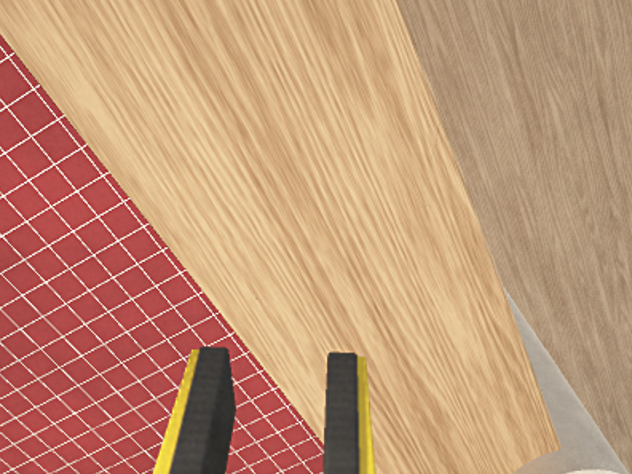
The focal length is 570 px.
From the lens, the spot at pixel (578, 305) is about 51 inches away.
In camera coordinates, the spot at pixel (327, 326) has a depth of 12 inches.
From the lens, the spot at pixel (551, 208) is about 46 inches away.
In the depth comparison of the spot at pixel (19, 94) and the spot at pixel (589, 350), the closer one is the spot at pixel (19, 94).
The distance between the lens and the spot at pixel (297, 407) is 13 inches.
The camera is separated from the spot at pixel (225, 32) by 9 inches.
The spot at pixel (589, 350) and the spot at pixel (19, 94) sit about 55 inches from each other.
